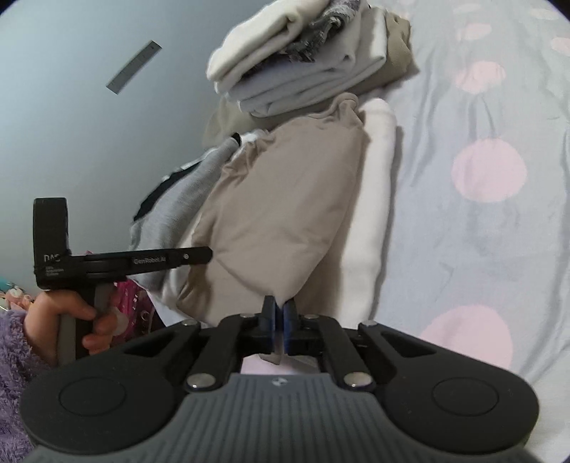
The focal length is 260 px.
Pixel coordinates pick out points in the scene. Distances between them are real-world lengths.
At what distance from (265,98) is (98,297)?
0.38 metres

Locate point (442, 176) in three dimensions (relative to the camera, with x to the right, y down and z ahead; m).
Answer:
(0.144, -0.056, 0.199)

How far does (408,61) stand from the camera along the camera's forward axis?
27.0 cm

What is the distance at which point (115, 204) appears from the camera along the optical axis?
1256mm

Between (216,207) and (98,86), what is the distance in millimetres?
1440

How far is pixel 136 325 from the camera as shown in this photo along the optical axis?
3.580 feet

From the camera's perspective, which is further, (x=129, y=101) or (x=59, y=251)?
(x=129, y=101)

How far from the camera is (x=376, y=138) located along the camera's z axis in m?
0.23

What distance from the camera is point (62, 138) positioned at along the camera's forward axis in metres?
1.00

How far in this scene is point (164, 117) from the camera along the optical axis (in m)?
1.32

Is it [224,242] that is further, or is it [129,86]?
[129,86]

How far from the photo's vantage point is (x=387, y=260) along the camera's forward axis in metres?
0.21

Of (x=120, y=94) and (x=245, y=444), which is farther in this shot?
(x=120, y=94)

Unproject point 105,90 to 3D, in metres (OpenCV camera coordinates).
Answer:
(-0.962, -0.837, 1.082)

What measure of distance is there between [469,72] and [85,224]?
1.59m

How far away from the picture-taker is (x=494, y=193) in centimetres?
15.8

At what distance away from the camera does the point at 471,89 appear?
0.681 feet

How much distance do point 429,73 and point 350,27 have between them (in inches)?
4.87

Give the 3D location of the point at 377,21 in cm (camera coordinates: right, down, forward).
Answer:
(15.8, -35.2, 30.0)

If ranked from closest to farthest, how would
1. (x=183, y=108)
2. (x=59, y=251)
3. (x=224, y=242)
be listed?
(x=59, y=251)
(x=224, y=242)
(x=183, y=108)

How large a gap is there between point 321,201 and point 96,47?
5.618 feet

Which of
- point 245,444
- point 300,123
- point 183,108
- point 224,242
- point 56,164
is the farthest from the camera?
point 183,108

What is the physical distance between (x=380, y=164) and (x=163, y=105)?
4.928 ft
